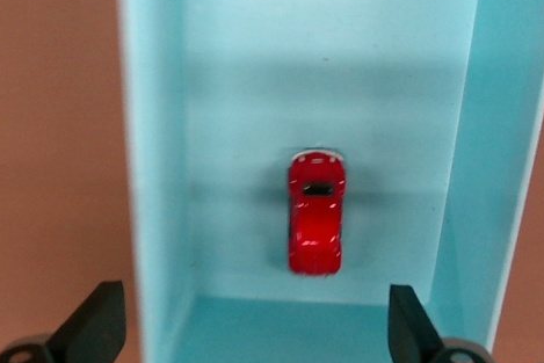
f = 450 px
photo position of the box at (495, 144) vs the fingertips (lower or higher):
higher
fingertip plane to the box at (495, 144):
6in
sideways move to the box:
right by 6in
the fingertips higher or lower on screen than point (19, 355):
higher
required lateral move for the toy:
right
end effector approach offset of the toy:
7in
